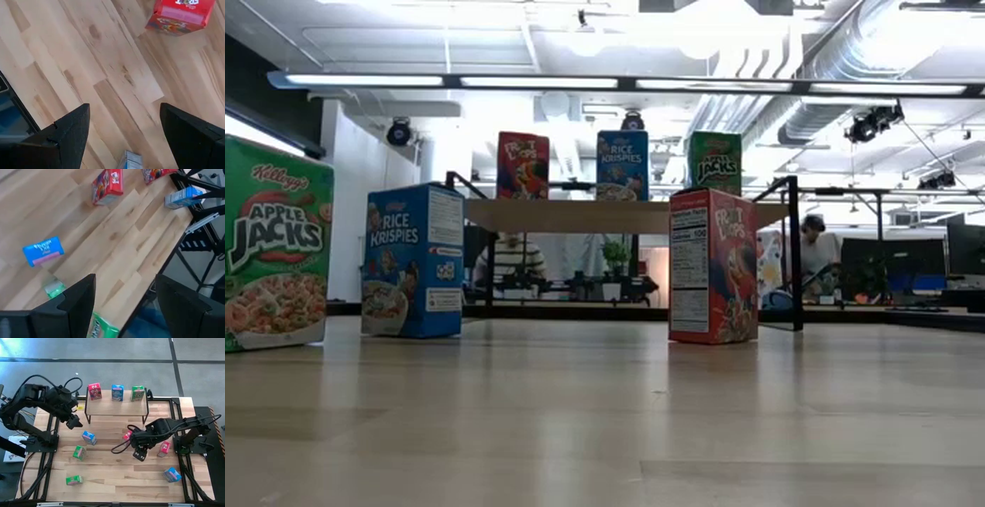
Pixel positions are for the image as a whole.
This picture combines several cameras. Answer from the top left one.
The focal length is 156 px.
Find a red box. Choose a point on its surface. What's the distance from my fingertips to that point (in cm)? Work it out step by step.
Where the fingertips would meet: at (127, 109), depth ≈ 10.9 cm
Red box: at (181, 12), depth ≈ 20.4 cm
Ahead = object depth - fingertip depth = 20.4 - 10.9 = 9.5 cm
Right of the fingertips ≈ 8.0 cm
Down from the fingertips ≈ -11.1 cm
Straight-line distance = √(ahead² + right² + down²) = √(9.5² + 8.0² + (-11.1)²) = 16.7 cm
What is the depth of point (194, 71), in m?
0.34
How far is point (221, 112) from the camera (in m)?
0.35
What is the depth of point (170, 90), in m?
0.35
